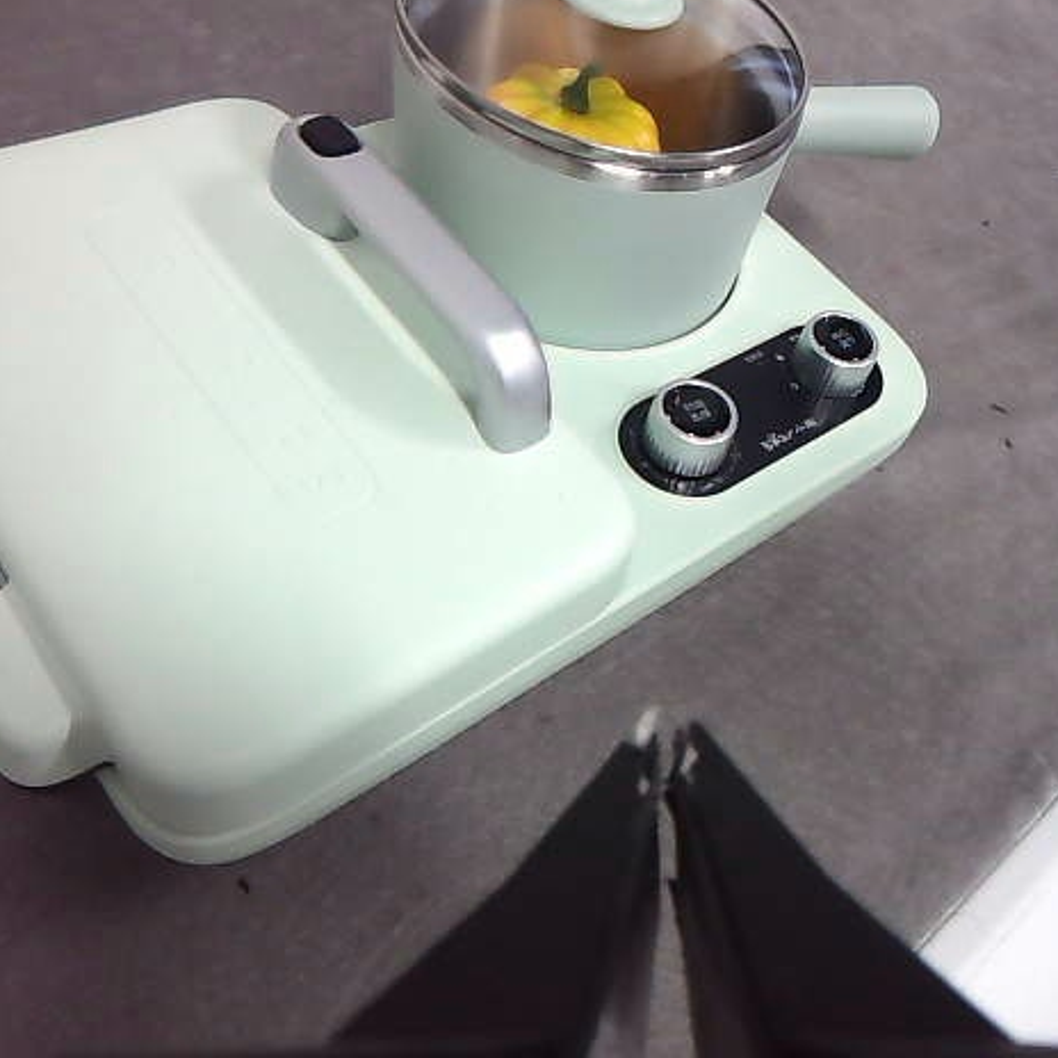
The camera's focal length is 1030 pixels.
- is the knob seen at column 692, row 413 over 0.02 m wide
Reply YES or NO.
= YES
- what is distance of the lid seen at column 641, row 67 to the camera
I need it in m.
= 0.425
